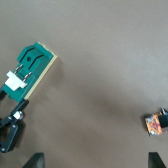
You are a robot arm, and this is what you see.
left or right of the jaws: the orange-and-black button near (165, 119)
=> Right
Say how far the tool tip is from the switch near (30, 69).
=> Approx. 0.240 m
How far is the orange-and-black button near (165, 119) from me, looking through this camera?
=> Approx. 0.325 m
